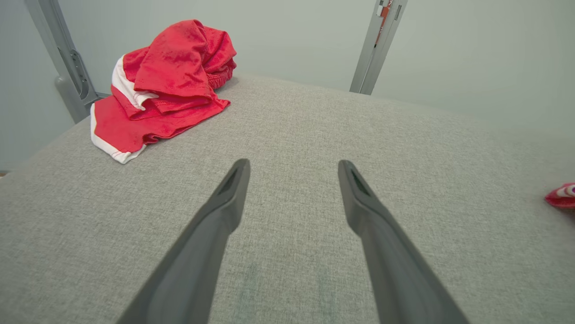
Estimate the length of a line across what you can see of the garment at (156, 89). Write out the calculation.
Real size ~ 21.3 cm
Edge pixels: (90, 125), (233, 48)
Apparent size = sqrt((233 - 90)**2 + (125 - 48)**2) = 162 px
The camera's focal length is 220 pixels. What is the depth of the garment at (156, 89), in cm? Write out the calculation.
Depth = focal length * real size / apparent size = 220 * 21.3 / 162 = 28.9 cm
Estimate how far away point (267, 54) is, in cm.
68.6
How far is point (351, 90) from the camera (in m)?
0.718
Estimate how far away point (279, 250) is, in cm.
16.2
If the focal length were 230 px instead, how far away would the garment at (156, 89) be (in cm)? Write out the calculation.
Depth = focal length * real size / apparent size = 230 * 21.3 / 162 = 30.2 cm
